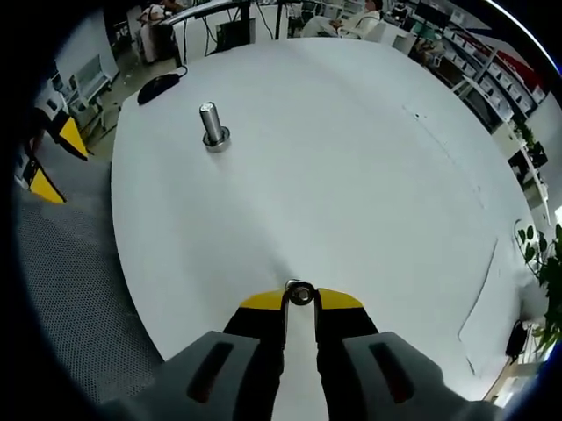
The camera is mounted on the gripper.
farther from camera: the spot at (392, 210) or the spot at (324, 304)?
the spot at (392, 210)
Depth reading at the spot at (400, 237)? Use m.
0.197 meters
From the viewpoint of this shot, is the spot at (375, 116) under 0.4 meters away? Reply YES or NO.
YES
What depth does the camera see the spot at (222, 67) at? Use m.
0.317 meters
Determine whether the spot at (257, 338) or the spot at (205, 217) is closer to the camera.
the spot at (257, 338)
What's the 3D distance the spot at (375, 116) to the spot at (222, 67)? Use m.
0.356 meters
